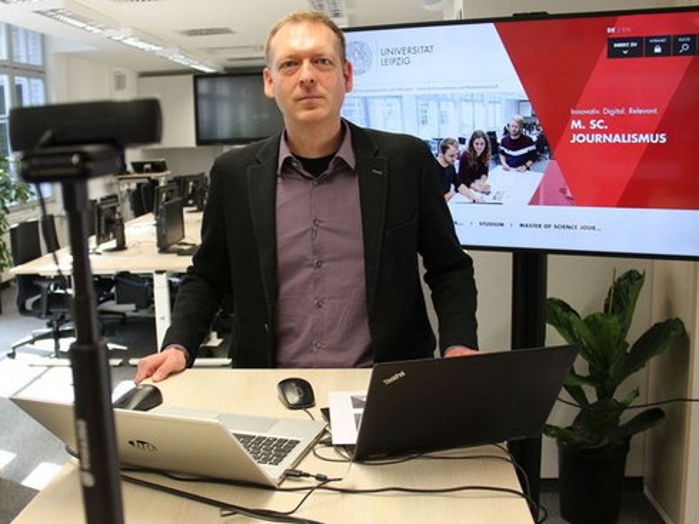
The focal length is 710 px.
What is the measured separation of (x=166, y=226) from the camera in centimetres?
518

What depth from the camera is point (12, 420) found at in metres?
4.17

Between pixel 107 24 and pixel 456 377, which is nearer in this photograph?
pixel 456 377

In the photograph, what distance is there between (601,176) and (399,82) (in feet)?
2.02

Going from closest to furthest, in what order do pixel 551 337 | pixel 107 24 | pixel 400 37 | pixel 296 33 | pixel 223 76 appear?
pixel 296 33 → pixel 400 37 → pixel 551 337 → pixel 107 24 → pixel 223 76

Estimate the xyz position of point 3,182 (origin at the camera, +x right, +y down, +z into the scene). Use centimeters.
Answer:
(-344, -80, 702)

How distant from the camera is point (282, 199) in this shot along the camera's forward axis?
6.12ft

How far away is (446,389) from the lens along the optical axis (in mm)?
1211

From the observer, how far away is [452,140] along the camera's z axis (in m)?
2.01

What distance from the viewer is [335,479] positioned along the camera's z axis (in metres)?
1.24

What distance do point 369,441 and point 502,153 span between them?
0.99 m

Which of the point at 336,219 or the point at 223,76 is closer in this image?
the point at 336,219

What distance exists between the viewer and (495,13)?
2813 mm

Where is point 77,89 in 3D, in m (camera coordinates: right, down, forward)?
(-4.00, -2.55, 10.44)

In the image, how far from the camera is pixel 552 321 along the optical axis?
2.72 metres

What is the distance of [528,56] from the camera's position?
183cm

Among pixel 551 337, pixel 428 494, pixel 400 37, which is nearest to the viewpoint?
pixel 428 494

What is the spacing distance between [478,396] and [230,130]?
10.3 meters

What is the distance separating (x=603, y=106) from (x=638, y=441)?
1.84 meters

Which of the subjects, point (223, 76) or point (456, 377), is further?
point (223, 76)

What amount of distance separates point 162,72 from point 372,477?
12964 millimetres

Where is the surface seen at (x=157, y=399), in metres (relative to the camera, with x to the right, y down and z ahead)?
(-0.40, 0.29, 1.47)

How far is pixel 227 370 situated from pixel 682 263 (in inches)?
71.5
